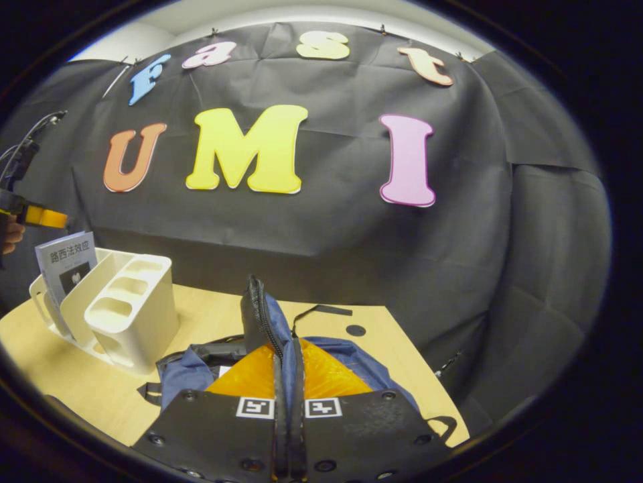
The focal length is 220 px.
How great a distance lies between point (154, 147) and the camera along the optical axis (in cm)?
55.1

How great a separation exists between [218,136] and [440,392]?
0.984 m

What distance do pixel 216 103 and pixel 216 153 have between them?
0.751 ft

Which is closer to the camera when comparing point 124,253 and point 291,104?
point 124,253

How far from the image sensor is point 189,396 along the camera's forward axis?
0.051m

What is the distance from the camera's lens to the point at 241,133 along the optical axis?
0.567 m

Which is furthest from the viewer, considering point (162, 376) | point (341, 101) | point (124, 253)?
point (341, 101)

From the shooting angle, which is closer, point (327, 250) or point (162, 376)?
point (162, 376)

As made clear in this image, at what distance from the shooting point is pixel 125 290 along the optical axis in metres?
0.299

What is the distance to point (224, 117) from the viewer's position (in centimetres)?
55.5

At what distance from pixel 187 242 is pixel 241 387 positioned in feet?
2.180

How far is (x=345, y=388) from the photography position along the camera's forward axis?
2.98 inches

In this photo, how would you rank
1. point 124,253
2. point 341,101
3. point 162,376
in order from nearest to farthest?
point 162,376, point 124,253, point 341,101

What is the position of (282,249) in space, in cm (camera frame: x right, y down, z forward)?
(-10.7, 2.5, 61.3)

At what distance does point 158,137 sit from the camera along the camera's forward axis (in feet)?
1.788

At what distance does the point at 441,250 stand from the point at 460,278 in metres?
0.137

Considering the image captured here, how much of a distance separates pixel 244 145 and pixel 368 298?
0.670 meters

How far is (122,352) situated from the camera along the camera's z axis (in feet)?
0.707

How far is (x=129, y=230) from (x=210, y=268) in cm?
38.4

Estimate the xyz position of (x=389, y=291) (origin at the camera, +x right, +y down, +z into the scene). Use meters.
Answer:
(0.230, 0.178, 0.688)

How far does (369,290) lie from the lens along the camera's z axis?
27.04 inches

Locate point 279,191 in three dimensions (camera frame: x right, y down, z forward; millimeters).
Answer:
(-112, -161, 597)
